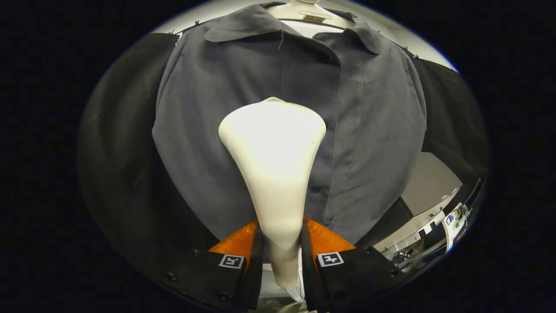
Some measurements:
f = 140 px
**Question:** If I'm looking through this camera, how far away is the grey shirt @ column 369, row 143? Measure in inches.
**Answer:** 7.1 in

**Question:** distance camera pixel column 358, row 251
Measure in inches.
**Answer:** 2.5 in

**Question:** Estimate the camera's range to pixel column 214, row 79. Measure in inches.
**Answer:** 4.2 in

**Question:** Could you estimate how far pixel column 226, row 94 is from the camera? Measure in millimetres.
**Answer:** 123 mm

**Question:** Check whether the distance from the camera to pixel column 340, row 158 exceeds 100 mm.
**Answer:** yep

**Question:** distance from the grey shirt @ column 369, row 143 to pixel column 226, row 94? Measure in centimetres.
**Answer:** 20.2 cm

